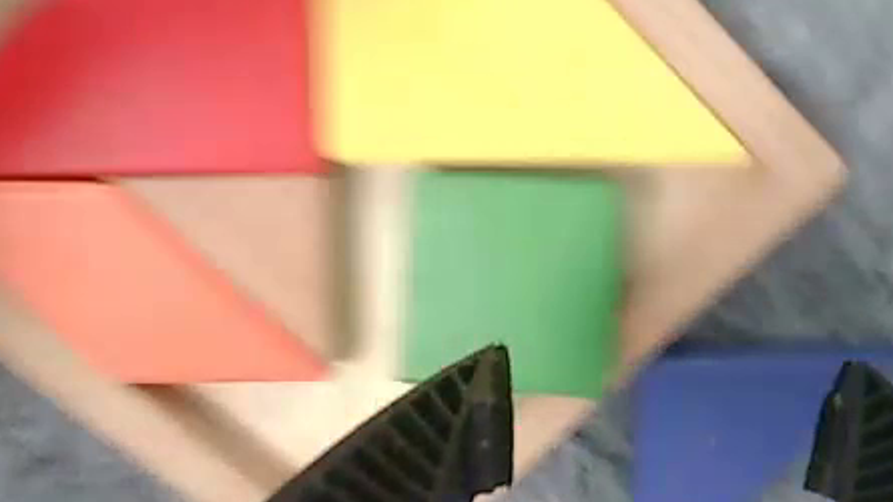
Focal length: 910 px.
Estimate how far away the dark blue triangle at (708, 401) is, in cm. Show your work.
True span ≈ 3.3 cm
Endpoints: (666, 354), (777, 478)
Span in pixels = sqrt((777 - 666)^2 + (478 - 354)^2) = 166 px
Distance = focal length * true span / span in pixels = 910 * 3.3 / 166 = 18.1 cm
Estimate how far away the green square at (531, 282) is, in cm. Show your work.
True span ≈ 3.7 cm
Endpoints: (406, 274), (620, 288)
Span in pixels = sqrt((620 - 406)^2 + (288 - 274)^2) = 214 px
Distance = focal length * true span / span in pixels = 910 * 3.7 / 214 = 15.7 cm
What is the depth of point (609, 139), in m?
0.152
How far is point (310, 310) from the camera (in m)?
0.157
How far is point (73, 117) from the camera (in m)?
0.147
